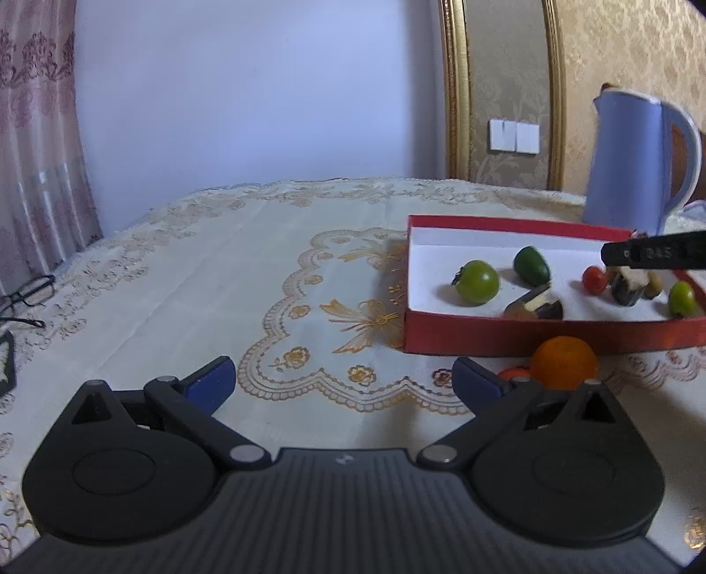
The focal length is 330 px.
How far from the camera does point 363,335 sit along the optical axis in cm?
23.1

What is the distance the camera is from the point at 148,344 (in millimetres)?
228

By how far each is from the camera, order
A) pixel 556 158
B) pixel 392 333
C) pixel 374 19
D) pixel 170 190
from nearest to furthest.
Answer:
pixel 392 333, pixel 374 19, pixel 556 158, pixel 170 190

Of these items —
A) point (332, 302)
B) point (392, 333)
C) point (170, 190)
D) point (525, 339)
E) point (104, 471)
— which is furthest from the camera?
point (170, 190)

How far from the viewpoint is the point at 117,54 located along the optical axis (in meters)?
0.703

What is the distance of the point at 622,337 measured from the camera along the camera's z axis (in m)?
0.170

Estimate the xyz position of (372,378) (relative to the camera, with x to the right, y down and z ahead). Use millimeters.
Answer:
(17, 61, 193)

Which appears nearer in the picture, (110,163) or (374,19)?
(374,19)

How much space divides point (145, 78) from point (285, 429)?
3.671 feet

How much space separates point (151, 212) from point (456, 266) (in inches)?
23.98

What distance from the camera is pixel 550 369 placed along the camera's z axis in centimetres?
15.1

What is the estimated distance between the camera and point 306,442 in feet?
0.504

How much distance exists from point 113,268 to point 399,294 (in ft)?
1.224

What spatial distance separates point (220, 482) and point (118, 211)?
48.81 inches

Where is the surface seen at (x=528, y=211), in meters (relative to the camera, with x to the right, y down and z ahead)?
(0.303, -0.111, 0.473)

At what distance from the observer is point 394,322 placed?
0.243 metres

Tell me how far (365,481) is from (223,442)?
3.2cm

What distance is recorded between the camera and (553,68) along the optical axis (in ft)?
2.260

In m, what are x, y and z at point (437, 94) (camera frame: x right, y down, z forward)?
(0.270, -0.536, 0.824)

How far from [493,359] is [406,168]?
0.851 metres

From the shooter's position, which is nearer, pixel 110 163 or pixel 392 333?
pixel 392 333

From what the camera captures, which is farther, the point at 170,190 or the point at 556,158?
the point at 170,190

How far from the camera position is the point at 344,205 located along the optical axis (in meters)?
0.507
